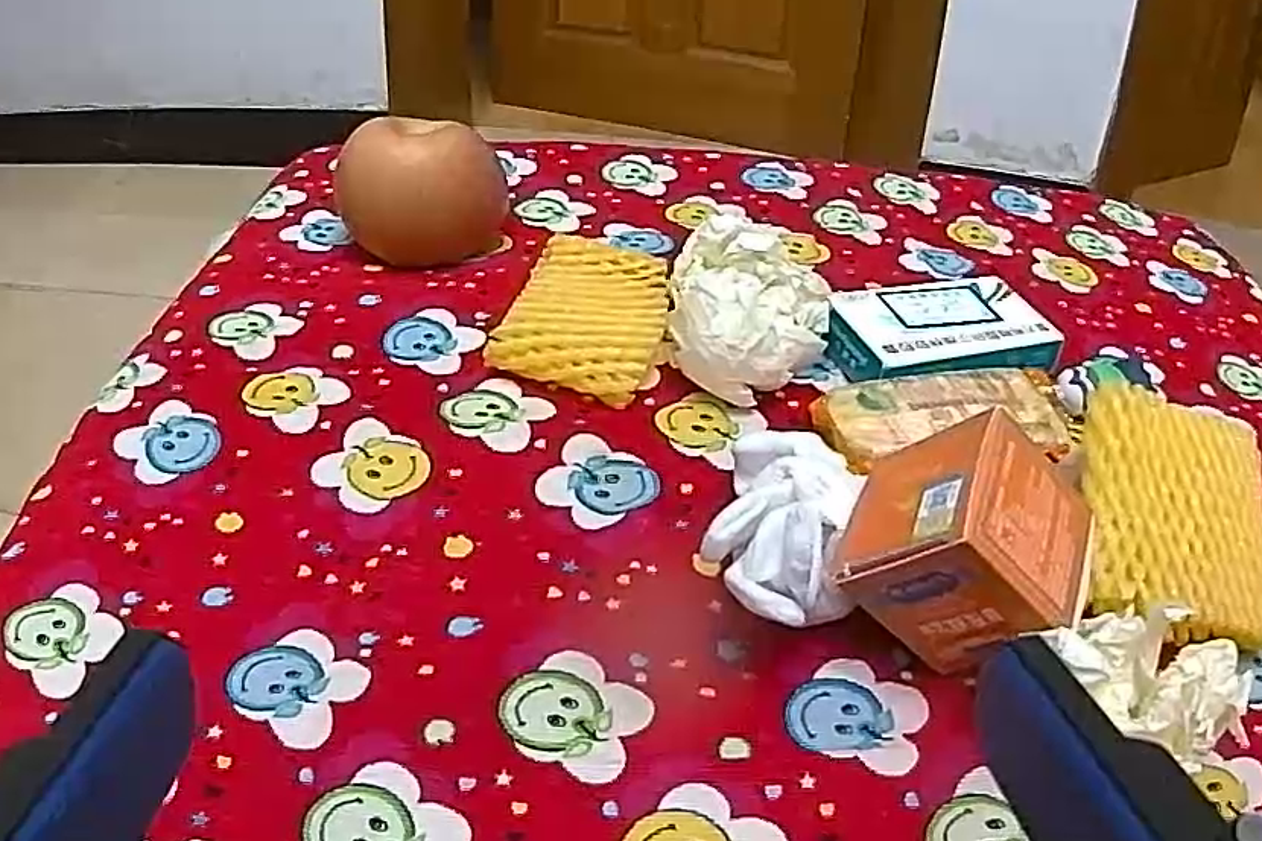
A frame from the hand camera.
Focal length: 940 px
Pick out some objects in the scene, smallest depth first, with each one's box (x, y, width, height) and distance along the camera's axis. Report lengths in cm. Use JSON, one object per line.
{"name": "crumpled white paper", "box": [1046, 607, 204, 161], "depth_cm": 17.1}
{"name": "orange cardboard box", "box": [836, 409, 256, 265], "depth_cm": 19.3}
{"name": "crumpled white paper", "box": [699, 432, 165, 195], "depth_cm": 22.3}
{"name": "yellow snack package", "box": [812, 368, 263, 105], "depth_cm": 29.4}
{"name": "crumpled white paper", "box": [667, 208, 163, 198], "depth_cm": 31.7}
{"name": "teal and white box", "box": [827, 277, 237, 105], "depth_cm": 33.4}
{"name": "brown round fruit", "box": [335, 117, 171, 151], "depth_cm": 38.1}

